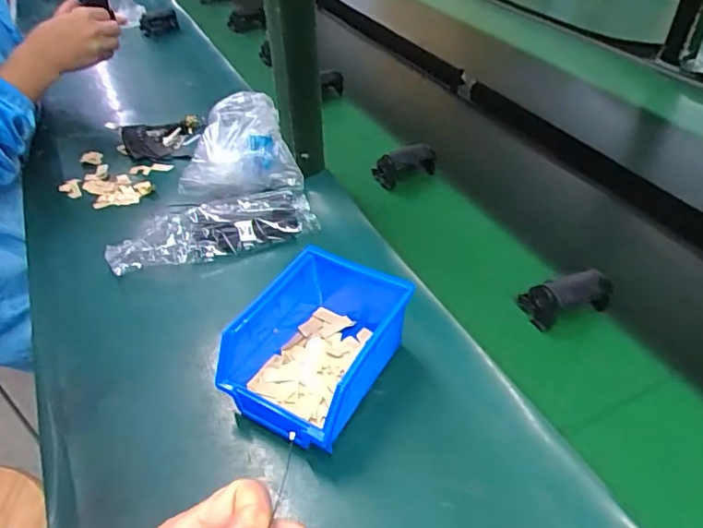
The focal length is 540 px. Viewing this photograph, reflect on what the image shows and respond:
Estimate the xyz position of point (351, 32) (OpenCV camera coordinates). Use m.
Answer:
(-0.001, -0.492, 1.156)

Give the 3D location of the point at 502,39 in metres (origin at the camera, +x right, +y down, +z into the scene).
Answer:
(0.301, -0.449, 1.085)

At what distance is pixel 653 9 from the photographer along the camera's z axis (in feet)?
4.05

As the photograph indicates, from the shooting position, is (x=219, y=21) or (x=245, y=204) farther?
(x=219, y=21)

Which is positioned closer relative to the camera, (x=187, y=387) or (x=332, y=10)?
(x=187, y=387)

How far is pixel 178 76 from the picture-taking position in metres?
0.99

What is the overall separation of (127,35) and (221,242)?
2.507 ft

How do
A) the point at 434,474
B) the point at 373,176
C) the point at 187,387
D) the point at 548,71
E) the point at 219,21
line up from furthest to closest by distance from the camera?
the point at 219,21, the point at 548,71, the point at 373,176, the point at 187,387, the point at 434,474

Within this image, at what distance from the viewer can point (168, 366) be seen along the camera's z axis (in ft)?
1.64

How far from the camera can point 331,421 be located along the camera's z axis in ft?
1.26

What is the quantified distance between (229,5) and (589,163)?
33.95 inches

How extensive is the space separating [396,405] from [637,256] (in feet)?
1.20

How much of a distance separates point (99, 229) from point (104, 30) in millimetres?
287

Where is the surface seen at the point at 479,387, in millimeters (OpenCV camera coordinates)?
(105, 101, 445)

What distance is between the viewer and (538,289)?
499mm

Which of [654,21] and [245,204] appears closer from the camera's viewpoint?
[245,204]

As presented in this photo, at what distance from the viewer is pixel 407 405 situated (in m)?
0.45

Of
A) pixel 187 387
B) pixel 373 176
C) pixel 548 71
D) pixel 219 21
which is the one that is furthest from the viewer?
pixel 219 21

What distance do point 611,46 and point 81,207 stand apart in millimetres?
896

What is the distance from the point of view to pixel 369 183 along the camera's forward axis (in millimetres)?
694

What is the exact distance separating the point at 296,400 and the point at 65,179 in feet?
1.64

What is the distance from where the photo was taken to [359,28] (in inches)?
45.77

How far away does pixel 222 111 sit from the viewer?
2.111ft
